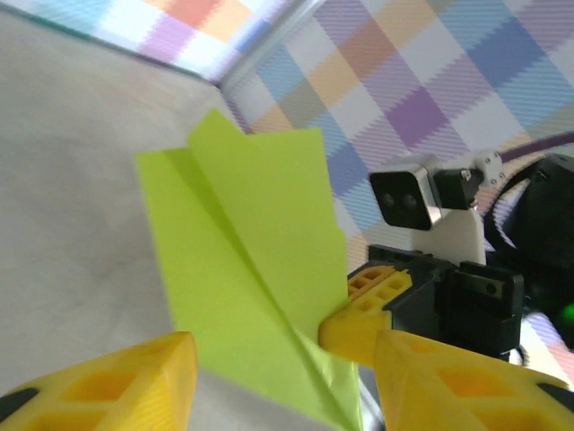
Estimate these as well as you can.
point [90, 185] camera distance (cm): 37.9
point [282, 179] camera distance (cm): 17.3
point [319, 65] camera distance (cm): 76.6
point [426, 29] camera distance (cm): 66.4
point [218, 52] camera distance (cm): 76.2
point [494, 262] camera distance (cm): 24.6
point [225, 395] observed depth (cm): 36.7
